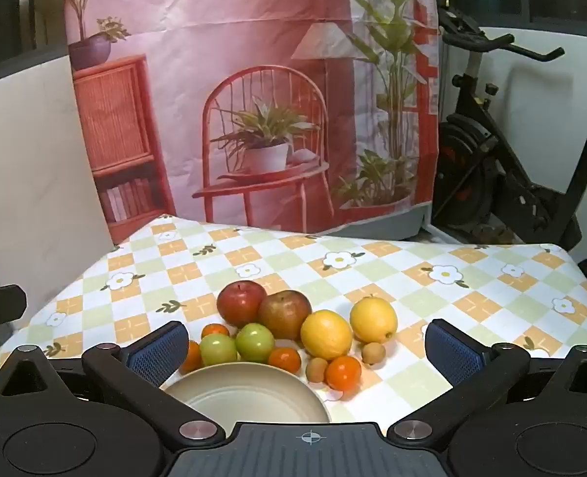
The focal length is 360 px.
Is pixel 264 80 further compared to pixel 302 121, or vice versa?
pixel 302 121

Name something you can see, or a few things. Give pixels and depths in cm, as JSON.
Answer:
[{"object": "exercise bike", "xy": [519, 169], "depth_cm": 110.3}, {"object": "checked flower tablecloth", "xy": [470, 301], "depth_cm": 48.4}, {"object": "cream bowl", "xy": [245, 394], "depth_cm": 37.8}, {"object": "printed pink backdrop", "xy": [236, 66], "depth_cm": 96.5}]

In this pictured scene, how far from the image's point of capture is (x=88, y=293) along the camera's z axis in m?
0.582

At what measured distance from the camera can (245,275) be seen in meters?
0.606

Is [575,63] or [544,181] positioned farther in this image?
[544,181]

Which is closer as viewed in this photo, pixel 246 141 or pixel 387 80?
pixel 246 141

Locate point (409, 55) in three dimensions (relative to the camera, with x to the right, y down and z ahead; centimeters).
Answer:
(41.9, -67.1, 116.8)

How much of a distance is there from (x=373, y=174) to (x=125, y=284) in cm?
98.5

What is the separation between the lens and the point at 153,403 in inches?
2.55

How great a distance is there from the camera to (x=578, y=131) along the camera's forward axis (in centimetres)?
105.0

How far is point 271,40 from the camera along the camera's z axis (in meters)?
0.969

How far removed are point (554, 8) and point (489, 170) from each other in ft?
2.739

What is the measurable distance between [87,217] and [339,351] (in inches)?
46.34

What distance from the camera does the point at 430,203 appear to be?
1.492m

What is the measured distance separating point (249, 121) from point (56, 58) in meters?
0.746

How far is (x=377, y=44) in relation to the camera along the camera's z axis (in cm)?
110.5

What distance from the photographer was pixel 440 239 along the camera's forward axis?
4.942ft

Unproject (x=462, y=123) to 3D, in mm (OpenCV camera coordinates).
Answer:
(677, -465, 1304)
